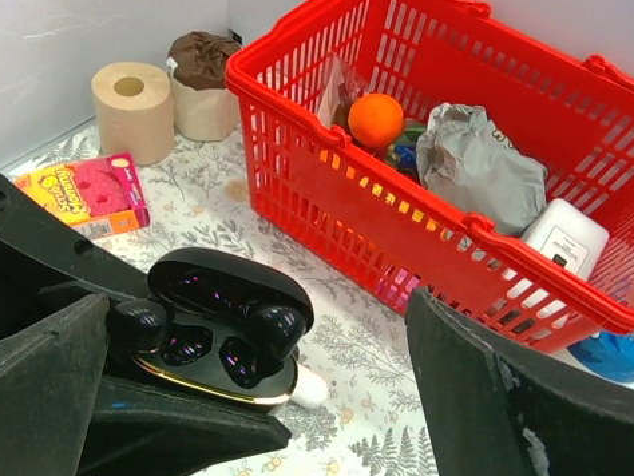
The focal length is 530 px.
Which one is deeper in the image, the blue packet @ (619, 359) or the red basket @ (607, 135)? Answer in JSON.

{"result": "red basket"}

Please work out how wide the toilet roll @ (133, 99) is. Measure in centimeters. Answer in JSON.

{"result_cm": 10.6}

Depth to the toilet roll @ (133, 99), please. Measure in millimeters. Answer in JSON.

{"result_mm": 695}

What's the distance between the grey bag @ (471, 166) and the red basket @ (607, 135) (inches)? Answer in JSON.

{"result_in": 6.7}

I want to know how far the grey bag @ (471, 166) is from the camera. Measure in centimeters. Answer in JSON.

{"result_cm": 61.8}

